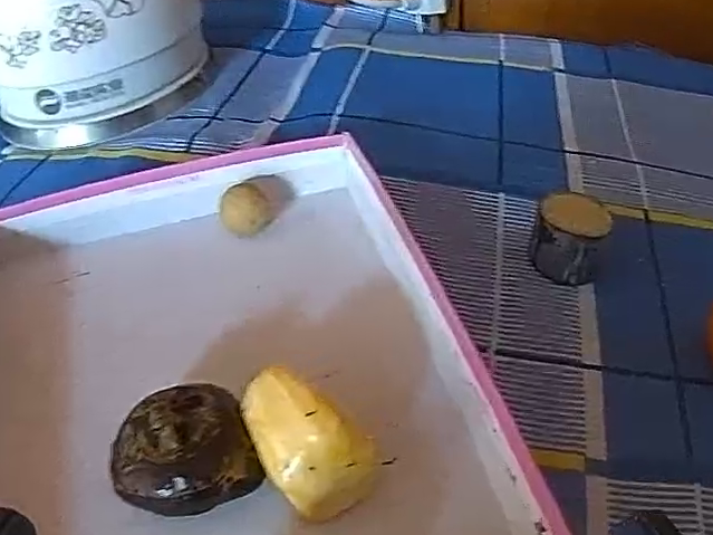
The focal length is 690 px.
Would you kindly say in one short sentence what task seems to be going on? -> It looks like objects may be being picked up and placed into or out of a shallow box, though no object is clearly being held.
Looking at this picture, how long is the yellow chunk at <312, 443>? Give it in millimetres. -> 50 mm
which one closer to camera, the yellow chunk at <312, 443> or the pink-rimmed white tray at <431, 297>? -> the yellow chunk
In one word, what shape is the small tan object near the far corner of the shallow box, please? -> Round
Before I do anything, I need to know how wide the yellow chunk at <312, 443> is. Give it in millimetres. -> 30 mm
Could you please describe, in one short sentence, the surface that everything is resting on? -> Everything rests on a surface covered with a blue and grey plaid cloth.
